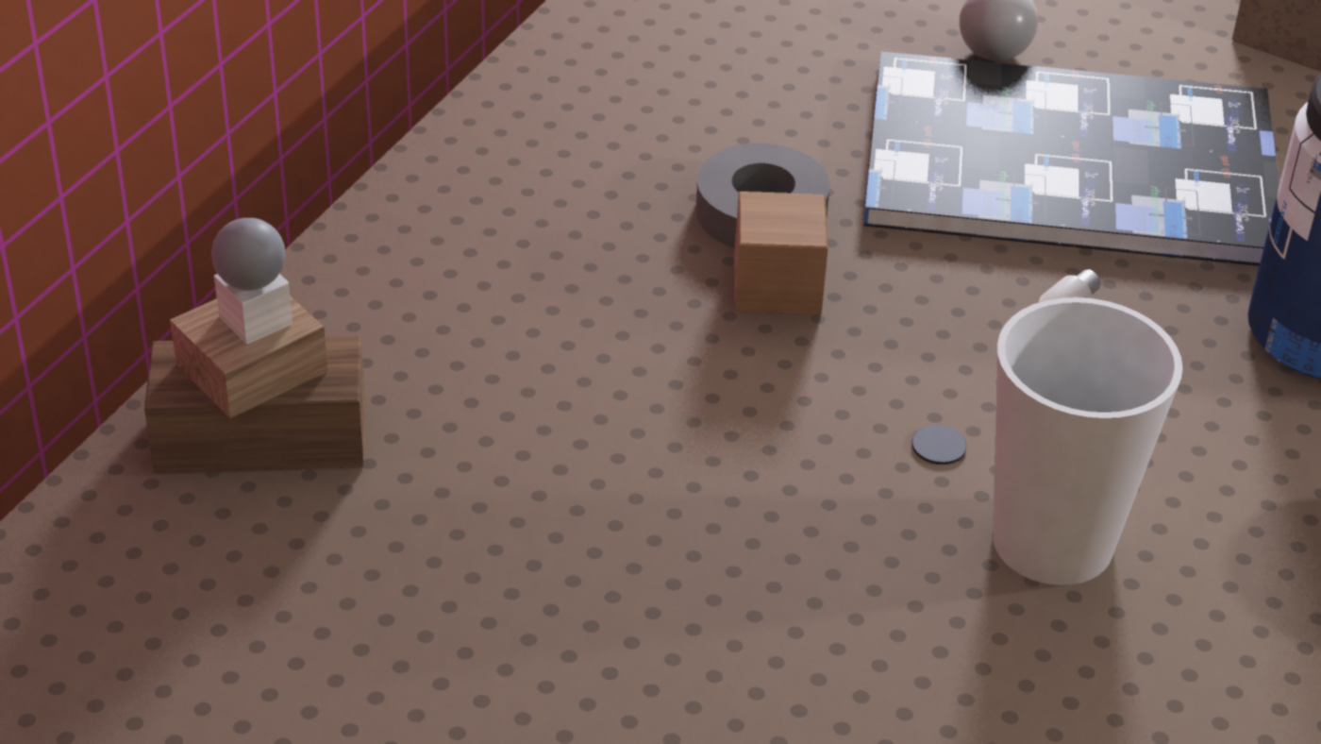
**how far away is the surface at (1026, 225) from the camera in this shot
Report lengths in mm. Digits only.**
1184

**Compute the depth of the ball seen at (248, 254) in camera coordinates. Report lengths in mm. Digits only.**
982

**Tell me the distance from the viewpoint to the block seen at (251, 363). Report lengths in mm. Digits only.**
1005

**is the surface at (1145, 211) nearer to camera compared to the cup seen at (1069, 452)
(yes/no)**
no

